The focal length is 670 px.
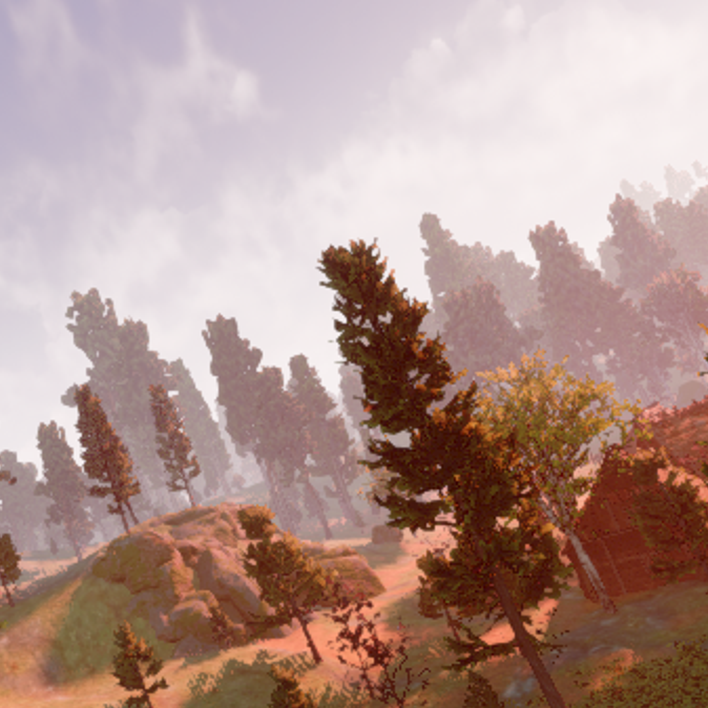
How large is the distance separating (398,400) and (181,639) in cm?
3163

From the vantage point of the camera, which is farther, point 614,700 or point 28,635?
point 28,635

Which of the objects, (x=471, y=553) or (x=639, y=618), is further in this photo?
(x=639, y=618)

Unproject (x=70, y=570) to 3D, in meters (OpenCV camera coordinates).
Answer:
(-26.73, 20.45, 57.86)

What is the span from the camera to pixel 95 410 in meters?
63.4

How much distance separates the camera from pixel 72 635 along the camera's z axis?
160 feet

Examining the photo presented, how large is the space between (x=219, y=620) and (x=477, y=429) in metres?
30.1

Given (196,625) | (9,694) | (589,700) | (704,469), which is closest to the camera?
(704,469)

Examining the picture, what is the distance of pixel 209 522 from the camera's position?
67.9 metres

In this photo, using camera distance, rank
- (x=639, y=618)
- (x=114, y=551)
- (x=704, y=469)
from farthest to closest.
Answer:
(x=114, y=551) → (x=639, y=618) → (x=704, y=469)

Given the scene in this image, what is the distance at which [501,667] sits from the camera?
38.1 metres

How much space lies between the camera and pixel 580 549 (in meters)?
41.7

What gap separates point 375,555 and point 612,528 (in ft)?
115

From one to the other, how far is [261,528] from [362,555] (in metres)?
29.2

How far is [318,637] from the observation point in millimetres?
49916

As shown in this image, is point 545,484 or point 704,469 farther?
point 545,484

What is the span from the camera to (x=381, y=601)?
57.9 metres

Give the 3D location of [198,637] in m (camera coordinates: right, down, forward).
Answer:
(-12.43, 22.71, 50.12)

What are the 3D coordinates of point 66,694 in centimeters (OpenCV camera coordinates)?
(-2086, 2482, 4365)

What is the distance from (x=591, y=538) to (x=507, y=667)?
10720mm

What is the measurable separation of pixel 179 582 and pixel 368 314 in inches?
1289

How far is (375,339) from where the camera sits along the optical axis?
31.8 m

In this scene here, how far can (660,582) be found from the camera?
43179mm
